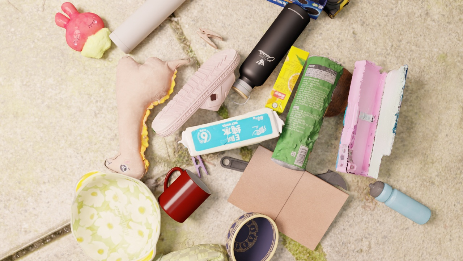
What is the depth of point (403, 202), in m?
0.665
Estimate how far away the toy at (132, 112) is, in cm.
69.8
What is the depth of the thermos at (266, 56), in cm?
69.3
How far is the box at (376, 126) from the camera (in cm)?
65.5
